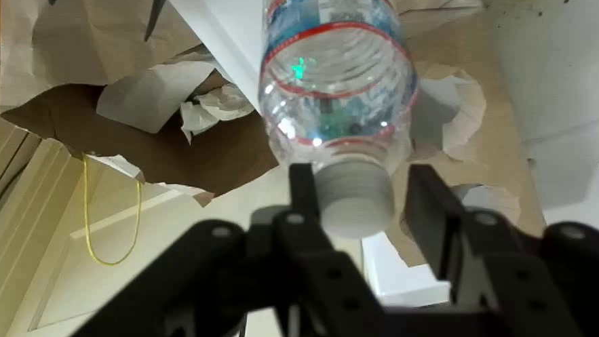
[INFO] the bottle at column 336, row 55 depth: 178mm
[INFO] lens-to-paper bag at column 103, row 34 distance: 502mm
[INFO] Euclidean distance the paper bag at column 103, row 34 to the bottle at column 336, row 55: 402mm
[INFO] camera-nearest of the spot at pixel column 91, row 249 and the spot at pixel column 75, row 204: the spot at pixel column 91, row 249
[INFO] the spot at pixel column 75, row 204 ↔ the spot at pixel column 263, row 197 distance: 874mm
[INFO] the spot at pixel column 266, row 102 camera distance: 192mm
